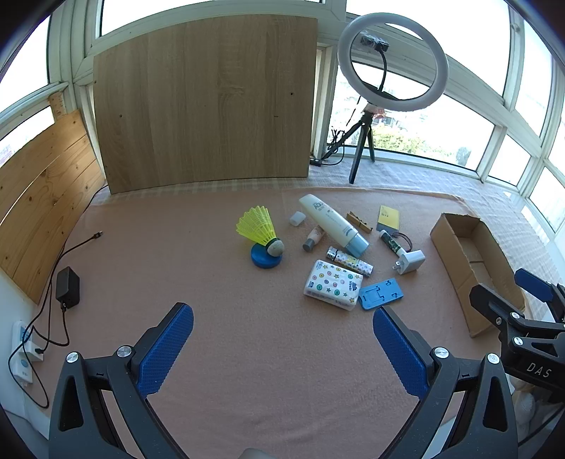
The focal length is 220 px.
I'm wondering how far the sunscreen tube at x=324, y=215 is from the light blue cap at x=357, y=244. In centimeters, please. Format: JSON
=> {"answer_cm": 7.4}
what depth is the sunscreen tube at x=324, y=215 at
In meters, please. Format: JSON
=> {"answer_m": 0.364}
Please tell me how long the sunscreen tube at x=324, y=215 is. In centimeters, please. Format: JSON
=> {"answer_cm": 14.3}
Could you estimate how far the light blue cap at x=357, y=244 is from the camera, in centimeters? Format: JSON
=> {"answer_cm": 34.7}
